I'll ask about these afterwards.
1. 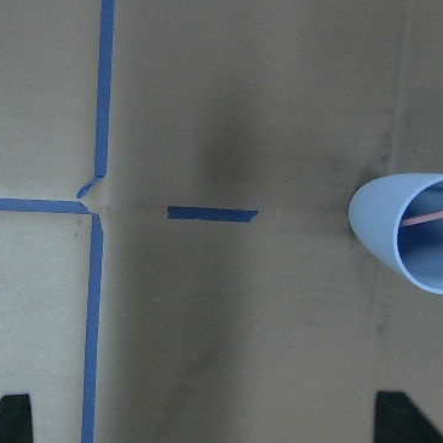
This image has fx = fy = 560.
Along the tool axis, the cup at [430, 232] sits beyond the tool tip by 28.2cm.
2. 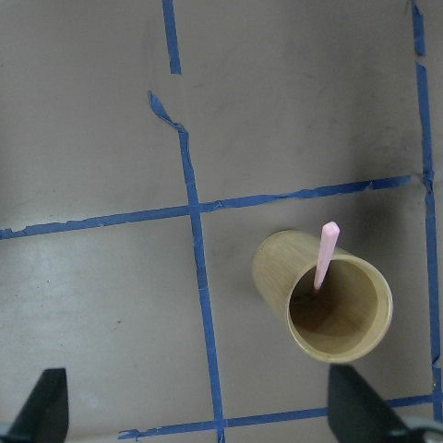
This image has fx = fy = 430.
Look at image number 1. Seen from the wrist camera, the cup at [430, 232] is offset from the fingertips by 19.8cm right.
